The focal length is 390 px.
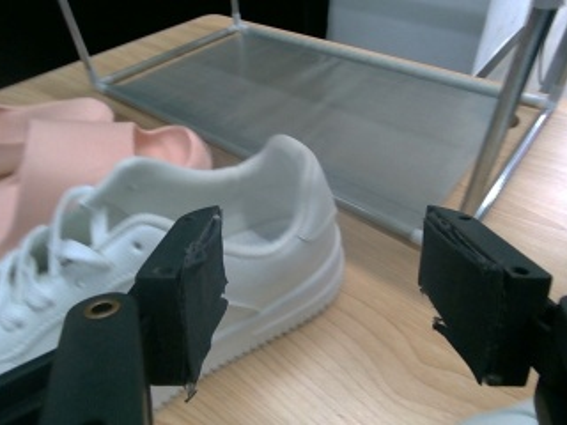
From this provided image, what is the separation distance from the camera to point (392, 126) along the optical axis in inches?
15.36

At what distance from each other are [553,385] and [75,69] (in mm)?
648

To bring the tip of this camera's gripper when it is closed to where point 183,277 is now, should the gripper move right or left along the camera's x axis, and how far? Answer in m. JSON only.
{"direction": "left", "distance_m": 0.029}

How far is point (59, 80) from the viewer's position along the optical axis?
1.751 ft

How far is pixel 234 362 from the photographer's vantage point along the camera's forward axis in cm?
22.5

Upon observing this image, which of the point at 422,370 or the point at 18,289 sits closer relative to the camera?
the point at 18,289

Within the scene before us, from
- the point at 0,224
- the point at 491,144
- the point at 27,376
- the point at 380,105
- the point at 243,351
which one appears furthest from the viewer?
the point at 380,105

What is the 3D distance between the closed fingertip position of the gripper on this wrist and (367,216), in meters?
0.194

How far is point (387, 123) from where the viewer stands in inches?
15.53

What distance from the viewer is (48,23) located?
119.2cm

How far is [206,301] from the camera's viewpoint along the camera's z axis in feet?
0.264

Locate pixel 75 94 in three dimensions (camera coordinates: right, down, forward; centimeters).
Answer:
(-26.9, -15.3, 49.9)

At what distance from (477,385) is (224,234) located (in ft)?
0.571

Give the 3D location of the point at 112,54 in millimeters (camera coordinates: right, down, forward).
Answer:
(-262, -243, 590)

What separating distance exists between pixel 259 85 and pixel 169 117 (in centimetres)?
12.1

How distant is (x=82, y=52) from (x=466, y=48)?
160.1cm

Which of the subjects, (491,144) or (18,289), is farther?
(491,144)

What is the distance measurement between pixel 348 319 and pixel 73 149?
0.227 metres

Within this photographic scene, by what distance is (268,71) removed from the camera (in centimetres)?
50.4

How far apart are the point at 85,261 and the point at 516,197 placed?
1.022 feet

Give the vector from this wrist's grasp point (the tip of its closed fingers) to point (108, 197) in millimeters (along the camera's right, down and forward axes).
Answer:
(-101, -16, 87)

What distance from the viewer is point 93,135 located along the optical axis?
0.971 ft

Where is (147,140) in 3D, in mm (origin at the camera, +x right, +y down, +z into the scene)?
(-120, -64, 343)

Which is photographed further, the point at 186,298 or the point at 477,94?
the point at 477,94

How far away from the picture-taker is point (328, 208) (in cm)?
20.8

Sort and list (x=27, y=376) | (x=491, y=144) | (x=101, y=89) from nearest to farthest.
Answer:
(x=27, y=376), (x=491, y=144), (x=101, y=89)

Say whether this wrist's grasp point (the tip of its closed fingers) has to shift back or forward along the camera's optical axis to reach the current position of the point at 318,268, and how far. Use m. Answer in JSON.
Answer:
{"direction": "forward", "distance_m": 0.104}
